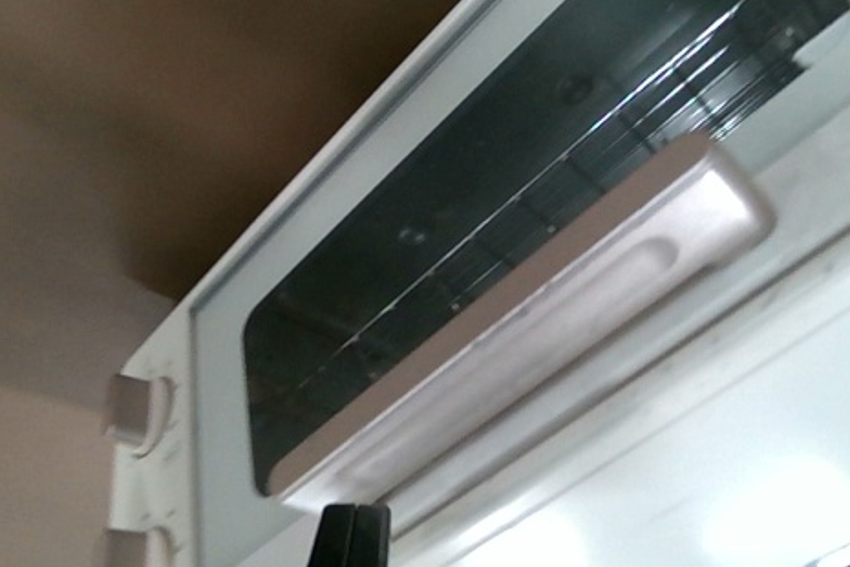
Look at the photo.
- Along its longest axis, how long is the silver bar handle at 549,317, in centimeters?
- It measures roughly 13.4 cm.
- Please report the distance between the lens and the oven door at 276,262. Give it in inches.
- Looks like 11.7 in.
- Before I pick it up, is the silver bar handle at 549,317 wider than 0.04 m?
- no
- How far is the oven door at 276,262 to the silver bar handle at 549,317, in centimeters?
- It's about 17.1 cm.
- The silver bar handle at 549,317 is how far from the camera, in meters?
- The silver bar handle at 549,317 sits about 0.150 m away.
